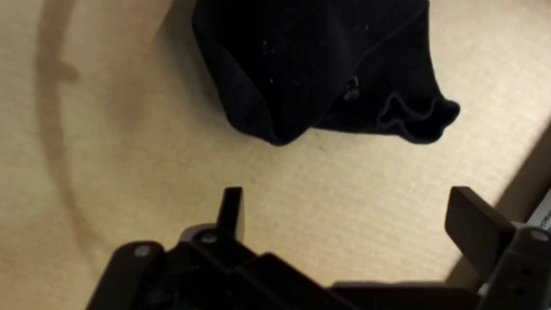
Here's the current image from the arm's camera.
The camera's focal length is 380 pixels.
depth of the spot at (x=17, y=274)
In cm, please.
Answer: Maybe 21.0 cm.
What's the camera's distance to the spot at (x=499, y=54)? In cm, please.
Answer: It's 20.4 cm away.
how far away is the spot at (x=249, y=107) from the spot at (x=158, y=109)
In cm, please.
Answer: Estimated: 4.8 cm.
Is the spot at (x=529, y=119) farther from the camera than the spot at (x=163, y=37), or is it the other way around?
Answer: The spot at (x=529, y=119) is the farther one.
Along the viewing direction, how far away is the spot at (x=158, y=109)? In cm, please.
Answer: The spot at (x=158, y=109) sits about 19.3 cm away.
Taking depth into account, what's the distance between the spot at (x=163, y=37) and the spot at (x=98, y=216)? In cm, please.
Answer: It comes to 10.2 cm.
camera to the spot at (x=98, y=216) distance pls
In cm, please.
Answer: Estimated at 20.6 cm.
